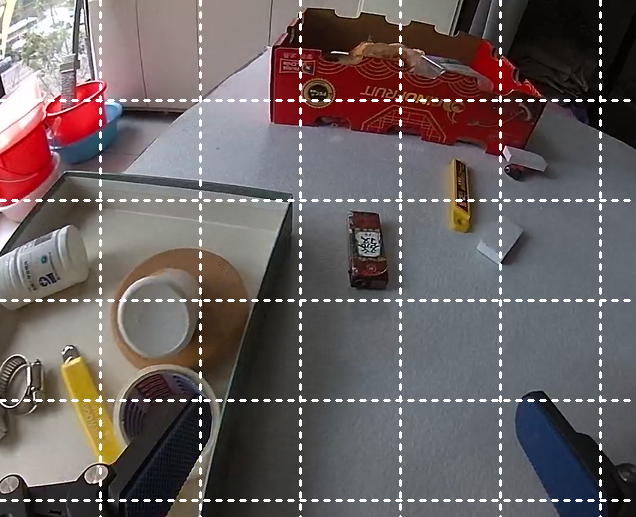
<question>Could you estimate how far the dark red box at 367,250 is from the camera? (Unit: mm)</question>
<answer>241mm</answer>
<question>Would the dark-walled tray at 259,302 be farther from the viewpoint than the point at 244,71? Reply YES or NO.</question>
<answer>NO</answer>
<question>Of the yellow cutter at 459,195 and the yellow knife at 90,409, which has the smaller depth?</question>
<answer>the yellow knife</answer>
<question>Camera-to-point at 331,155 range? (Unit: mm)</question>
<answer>336mm</answer>
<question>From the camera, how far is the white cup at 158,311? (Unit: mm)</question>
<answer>139mm</answer>
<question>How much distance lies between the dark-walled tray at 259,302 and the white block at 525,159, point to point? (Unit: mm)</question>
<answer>324mm</answer>
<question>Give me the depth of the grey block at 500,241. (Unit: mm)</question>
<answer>262mm</answer>
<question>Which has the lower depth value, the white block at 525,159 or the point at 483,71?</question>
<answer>the white block at 525,159</answer>
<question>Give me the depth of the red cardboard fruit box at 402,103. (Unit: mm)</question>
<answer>341mm</answer>
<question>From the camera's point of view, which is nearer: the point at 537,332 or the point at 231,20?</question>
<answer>the point at 537,332</answer>
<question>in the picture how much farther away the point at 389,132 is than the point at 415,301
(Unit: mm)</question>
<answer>145mm</answer>
